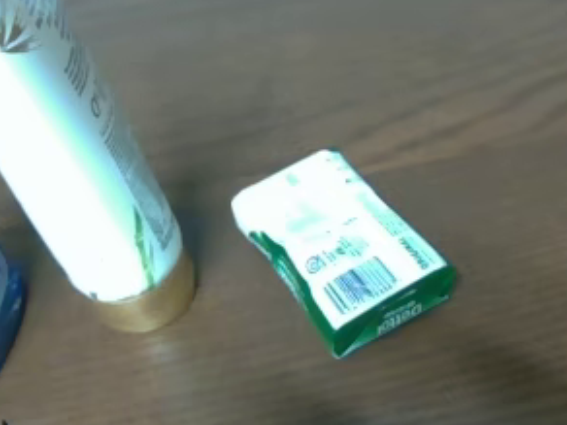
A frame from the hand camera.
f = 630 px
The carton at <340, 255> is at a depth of 24.3 cm.
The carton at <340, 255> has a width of 5.2 cm.
